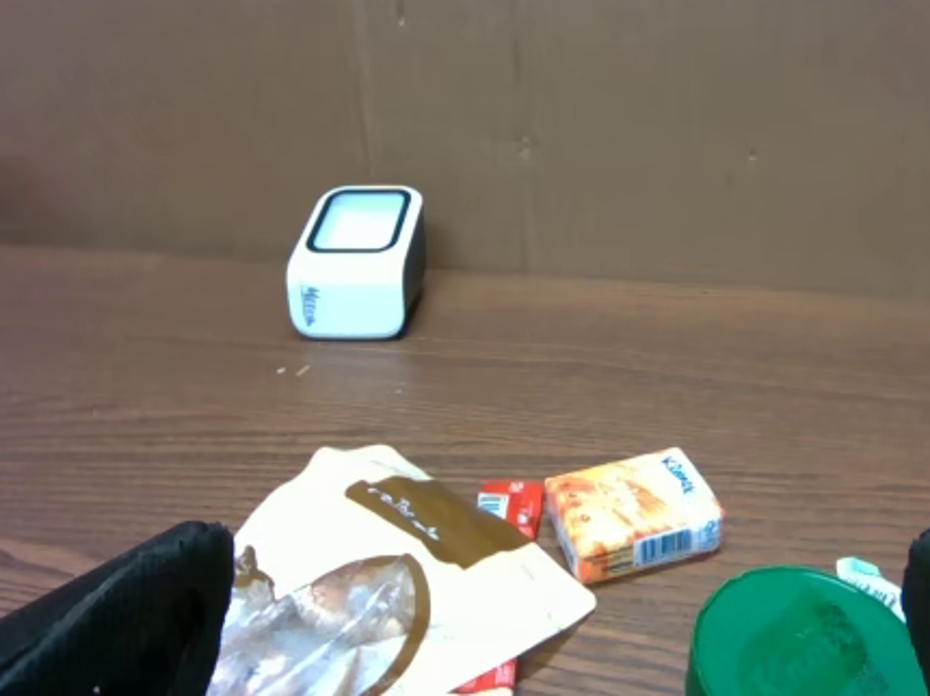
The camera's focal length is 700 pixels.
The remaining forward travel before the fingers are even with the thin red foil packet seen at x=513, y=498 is 21.9 centimetres.
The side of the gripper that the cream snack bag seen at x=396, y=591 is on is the left.
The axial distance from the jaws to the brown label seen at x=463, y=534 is 17.2 centimetres.
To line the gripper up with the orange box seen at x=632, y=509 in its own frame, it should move 2.8 centimetres right and 15.4 centimetres down.
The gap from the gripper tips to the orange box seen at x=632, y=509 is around 24.5 centimetres.
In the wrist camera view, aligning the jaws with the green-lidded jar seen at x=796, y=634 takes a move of 6.4 centimetres right and 9.7 centimetres down.
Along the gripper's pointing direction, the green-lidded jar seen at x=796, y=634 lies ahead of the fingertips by 7.1 centimetres.
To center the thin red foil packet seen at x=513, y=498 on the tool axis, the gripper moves 3.1 centimetres left and 17.3 centimetres down.
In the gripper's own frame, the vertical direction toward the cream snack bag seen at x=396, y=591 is down.
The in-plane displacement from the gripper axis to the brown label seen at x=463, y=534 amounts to 4.9 centimetres left and 15.5 centimetres down.
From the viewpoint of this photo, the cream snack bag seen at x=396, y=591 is 27.9 centimetres away.
